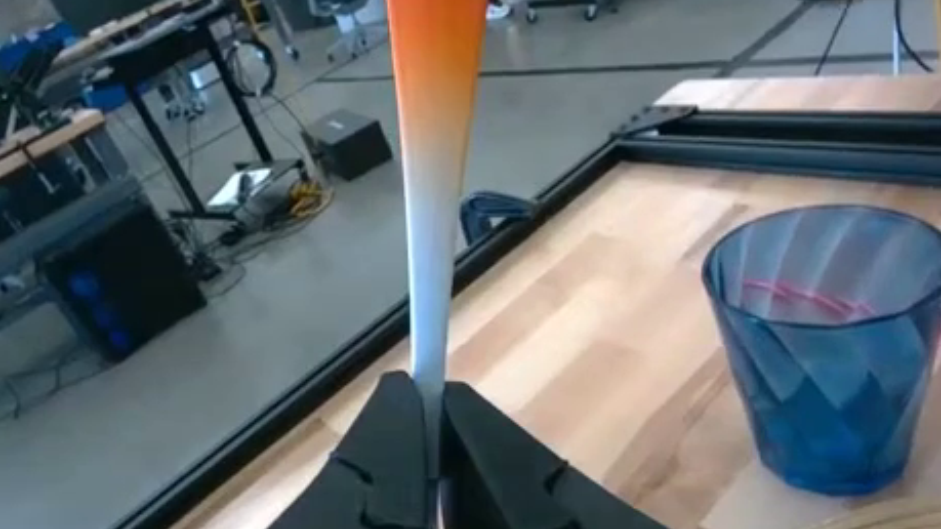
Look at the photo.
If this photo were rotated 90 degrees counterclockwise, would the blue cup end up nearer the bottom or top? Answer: top
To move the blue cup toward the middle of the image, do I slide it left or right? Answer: left
